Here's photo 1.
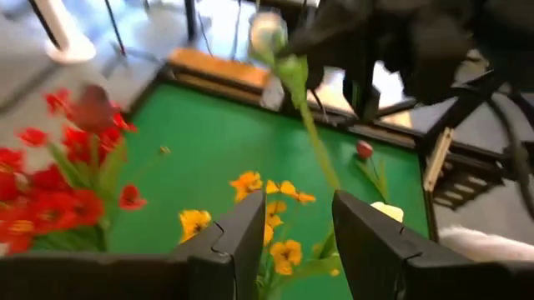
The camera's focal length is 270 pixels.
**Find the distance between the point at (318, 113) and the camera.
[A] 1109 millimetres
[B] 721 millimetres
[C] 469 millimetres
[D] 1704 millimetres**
B

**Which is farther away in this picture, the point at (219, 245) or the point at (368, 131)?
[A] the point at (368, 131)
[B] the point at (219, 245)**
A

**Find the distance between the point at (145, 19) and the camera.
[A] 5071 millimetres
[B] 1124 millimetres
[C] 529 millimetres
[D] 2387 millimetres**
D

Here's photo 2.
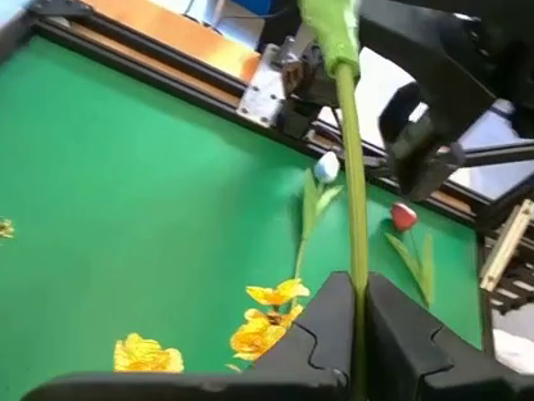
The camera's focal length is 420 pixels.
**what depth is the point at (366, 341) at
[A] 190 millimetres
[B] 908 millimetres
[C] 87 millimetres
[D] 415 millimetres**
C

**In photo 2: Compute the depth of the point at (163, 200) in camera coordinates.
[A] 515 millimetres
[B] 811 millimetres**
A

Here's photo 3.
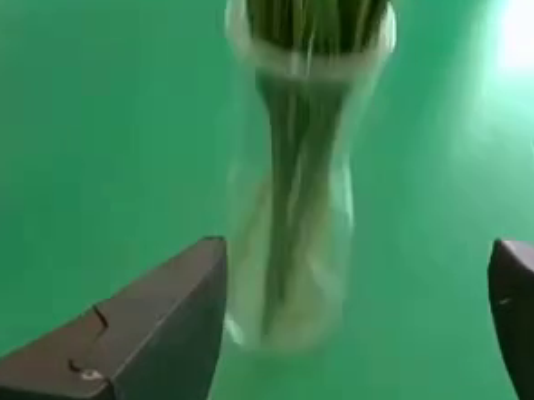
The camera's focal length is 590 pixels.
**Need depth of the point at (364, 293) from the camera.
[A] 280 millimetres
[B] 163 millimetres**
A

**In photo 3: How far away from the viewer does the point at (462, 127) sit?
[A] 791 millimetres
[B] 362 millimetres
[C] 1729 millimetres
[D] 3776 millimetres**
B

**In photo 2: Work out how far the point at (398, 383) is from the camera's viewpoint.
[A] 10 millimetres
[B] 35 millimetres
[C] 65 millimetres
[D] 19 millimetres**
C

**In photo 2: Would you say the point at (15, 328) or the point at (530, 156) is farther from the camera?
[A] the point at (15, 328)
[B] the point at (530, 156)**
B

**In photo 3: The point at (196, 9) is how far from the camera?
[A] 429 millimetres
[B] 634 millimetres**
A

